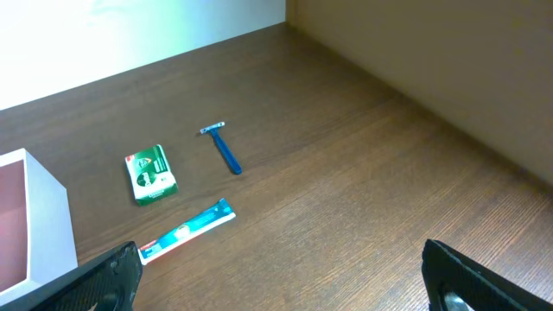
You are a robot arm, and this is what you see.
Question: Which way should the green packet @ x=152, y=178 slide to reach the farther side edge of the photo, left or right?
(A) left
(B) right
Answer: B

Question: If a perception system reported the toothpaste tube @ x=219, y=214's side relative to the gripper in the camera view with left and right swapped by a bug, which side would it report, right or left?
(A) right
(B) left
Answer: A

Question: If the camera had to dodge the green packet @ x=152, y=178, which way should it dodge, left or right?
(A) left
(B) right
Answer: B

